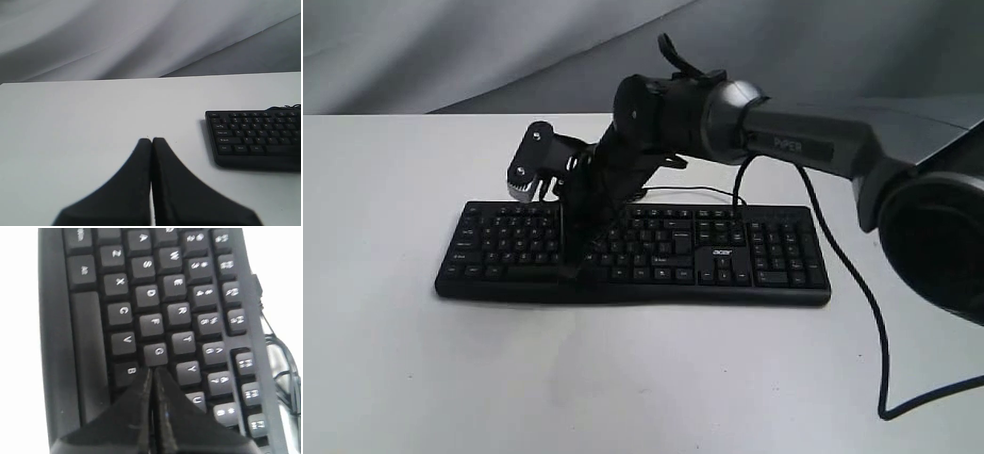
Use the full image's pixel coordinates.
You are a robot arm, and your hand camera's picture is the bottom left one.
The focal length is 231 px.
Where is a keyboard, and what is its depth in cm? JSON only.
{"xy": [89, 345], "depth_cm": 14.1}
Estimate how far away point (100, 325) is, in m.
0.143
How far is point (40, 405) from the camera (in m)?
0.150
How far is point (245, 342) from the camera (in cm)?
15.5
